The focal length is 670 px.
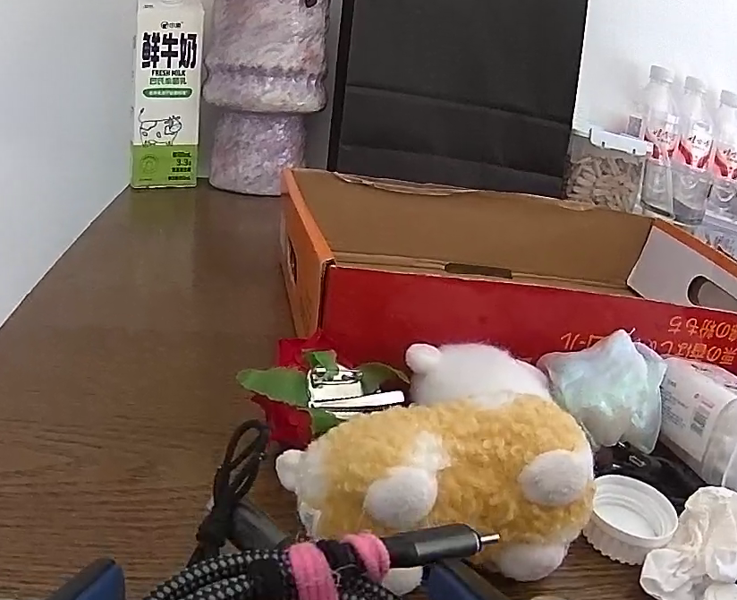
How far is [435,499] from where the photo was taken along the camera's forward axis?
192mm

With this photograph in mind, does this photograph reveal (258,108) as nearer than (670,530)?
No

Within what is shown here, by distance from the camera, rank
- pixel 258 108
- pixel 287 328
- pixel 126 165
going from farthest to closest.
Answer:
pixel 126 165, pixel 258 108, pixel 287 328

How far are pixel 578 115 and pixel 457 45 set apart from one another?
0.228 meters

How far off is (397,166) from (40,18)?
1.538 feet

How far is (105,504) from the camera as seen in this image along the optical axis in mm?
225

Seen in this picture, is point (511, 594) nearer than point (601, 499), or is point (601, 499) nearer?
point (511, 594)

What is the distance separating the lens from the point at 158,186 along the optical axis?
2.286ft

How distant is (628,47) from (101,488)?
2.694ft

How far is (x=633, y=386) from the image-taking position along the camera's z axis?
26.9 centimetres

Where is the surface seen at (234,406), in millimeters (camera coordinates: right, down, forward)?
(-62, 49, 304)

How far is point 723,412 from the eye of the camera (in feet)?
0.882

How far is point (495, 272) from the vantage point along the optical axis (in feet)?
1.767

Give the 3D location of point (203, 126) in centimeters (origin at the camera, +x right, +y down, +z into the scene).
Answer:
(-17.6, -19.5, 70.8)

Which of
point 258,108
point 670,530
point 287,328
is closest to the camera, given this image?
point 670,530

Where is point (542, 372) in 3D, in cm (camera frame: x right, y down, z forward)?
(7.6, 2.9, 28.3)

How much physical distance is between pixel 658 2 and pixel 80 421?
0.851 m

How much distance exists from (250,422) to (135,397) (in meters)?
0.060

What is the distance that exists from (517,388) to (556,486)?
0.186 feet

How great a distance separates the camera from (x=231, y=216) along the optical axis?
614 millimetres

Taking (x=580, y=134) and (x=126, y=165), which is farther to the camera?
(x=126, y=165)

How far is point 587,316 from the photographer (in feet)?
1.017

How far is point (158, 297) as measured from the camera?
0.412 meters
